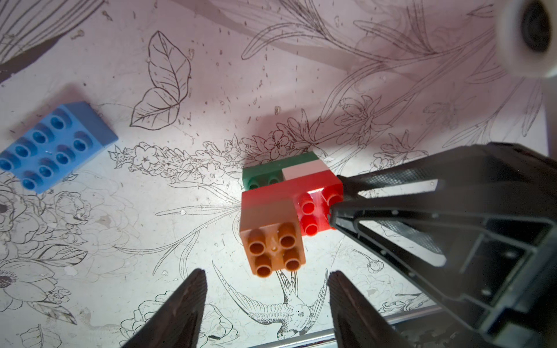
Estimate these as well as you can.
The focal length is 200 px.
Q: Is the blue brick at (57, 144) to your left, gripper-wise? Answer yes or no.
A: yes
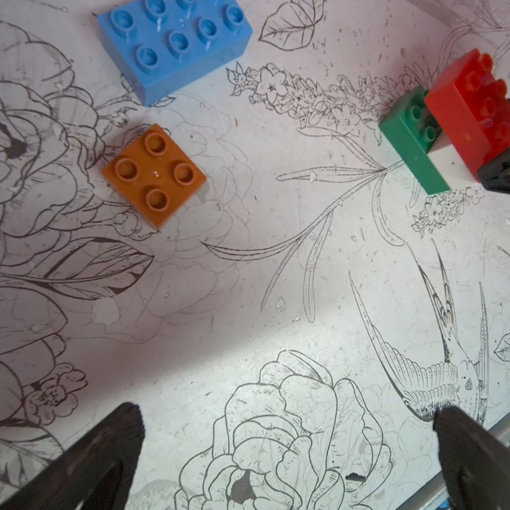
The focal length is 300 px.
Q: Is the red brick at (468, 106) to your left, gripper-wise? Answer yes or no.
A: no
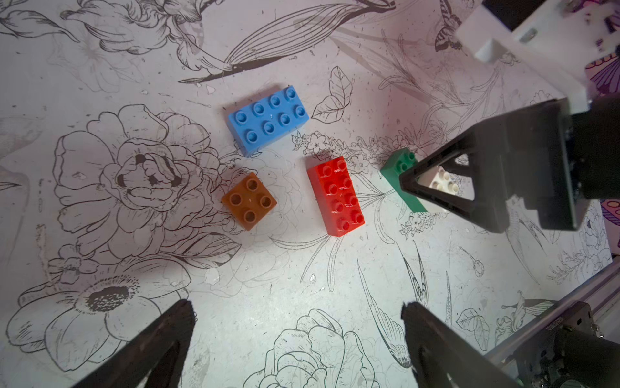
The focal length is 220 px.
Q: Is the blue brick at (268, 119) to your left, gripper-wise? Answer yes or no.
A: yes
